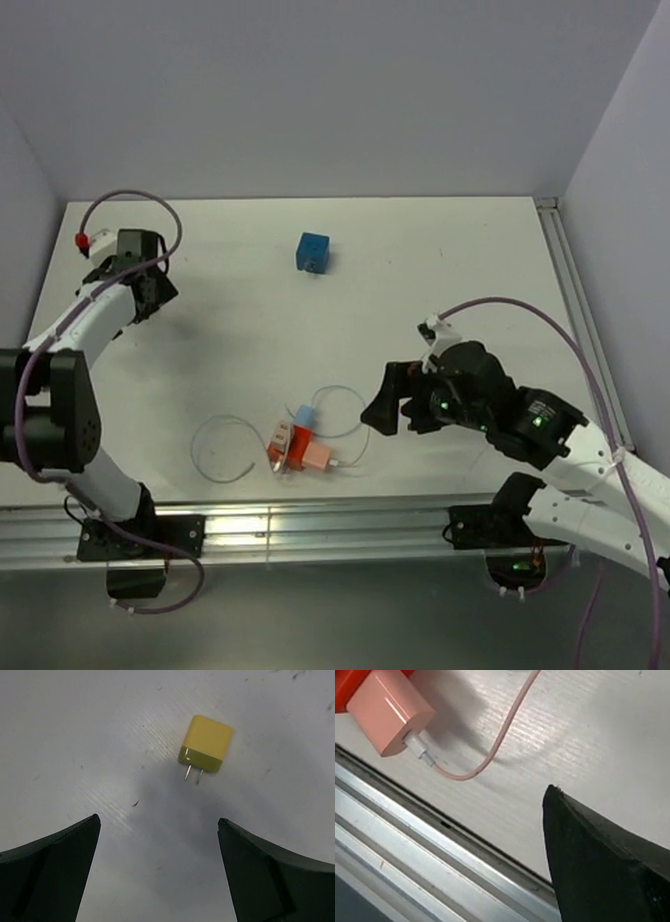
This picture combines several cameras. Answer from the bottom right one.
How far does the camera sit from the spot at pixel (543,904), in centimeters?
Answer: 31.5 cm
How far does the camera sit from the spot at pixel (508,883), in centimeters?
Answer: 32.2 cm
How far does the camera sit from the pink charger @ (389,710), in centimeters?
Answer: 27.6 cm
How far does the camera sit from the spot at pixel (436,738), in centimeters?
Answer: 32.5 cm
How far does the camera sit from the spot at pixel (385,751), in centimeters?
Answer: 28.6 cm
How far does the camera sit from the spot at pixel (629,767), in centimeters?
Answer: 27.7 cm
